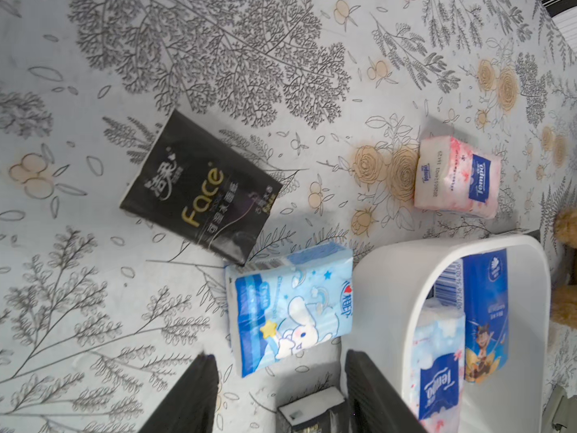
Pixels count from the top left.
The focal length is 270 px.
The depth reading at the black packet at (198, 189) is 12.0 cm.
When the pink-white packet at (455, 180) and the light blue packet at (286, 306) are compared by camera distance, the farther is the pink-white packet.
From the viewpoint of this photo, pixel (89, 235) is 12.1 cm away.
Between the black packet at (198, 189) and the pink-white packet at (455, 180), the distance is 18.5 cm.
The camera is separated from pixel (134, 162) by 12.7 cm.
